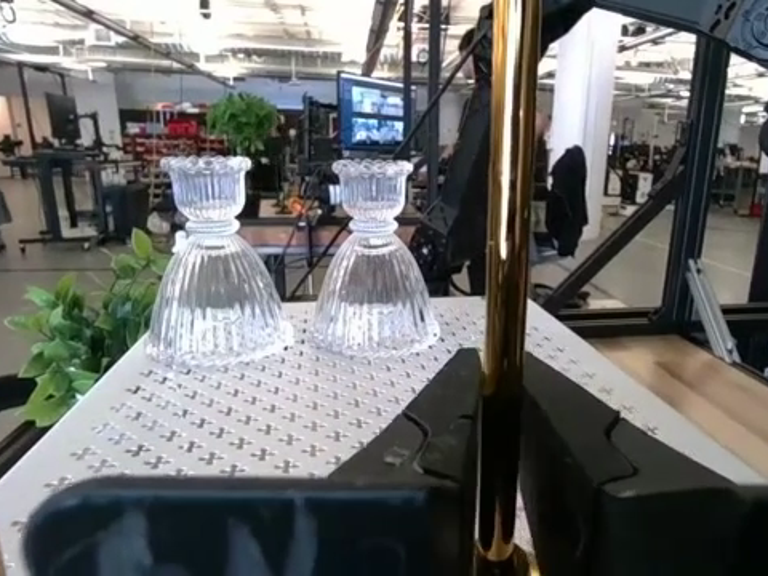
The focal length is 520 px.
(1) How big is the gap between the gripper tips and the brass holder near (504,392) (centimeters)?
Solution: The distance separating the brass holder near (504,392) from the fingertips is 2 centimetres.
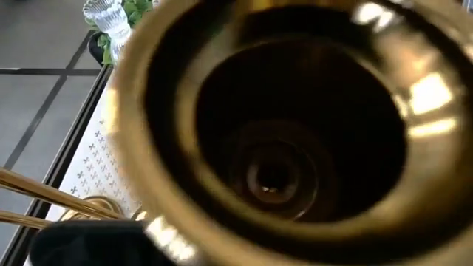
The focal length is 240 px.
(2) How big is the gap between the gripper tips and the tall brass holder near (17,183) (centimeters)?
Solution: The distance separating the tall brass holder near (17,183) from the fingertips is 10 centimetres.
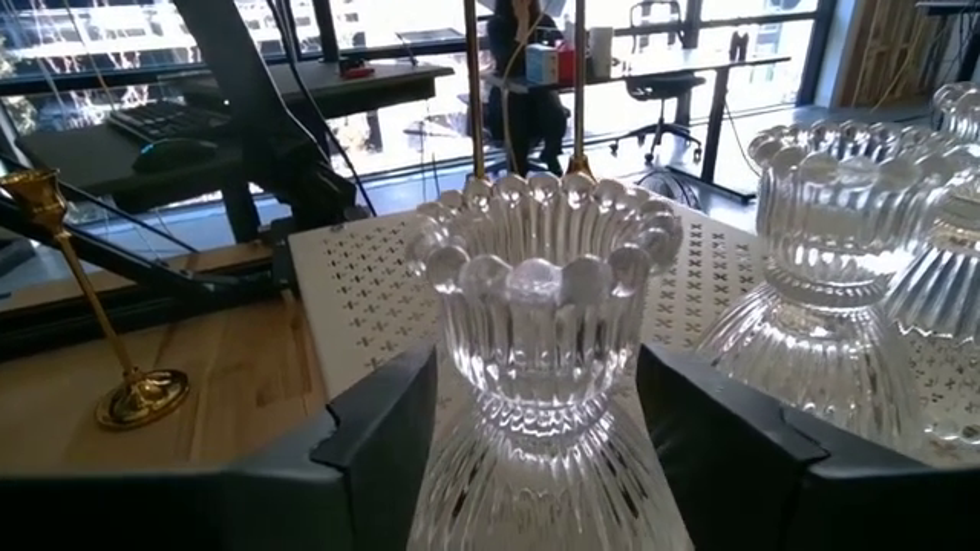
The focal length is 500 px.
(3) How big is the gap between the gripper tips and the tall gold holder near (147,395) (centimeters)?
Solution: The distance separating the tall gold holder near (147,395) from the fingertips is 42 centimetres.
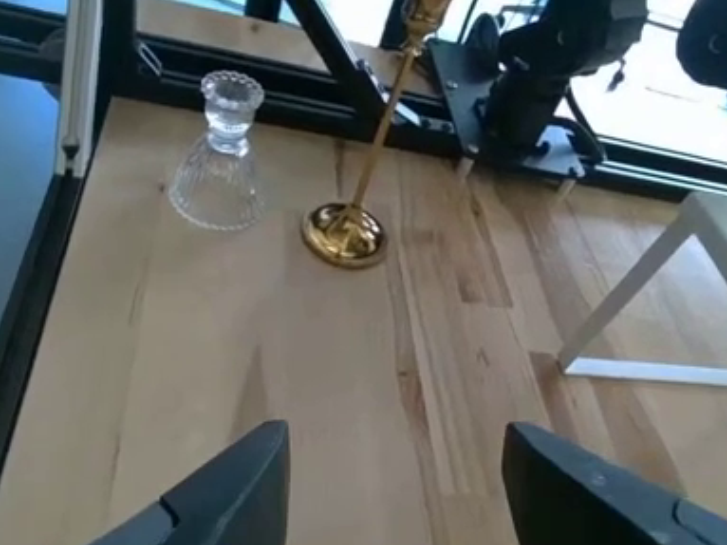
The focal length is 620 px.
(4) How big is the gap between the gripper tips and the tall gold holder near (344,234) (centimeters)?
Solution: The distance separating the tall gold holder near (344,234) from the fingertips is 35 centimetres.
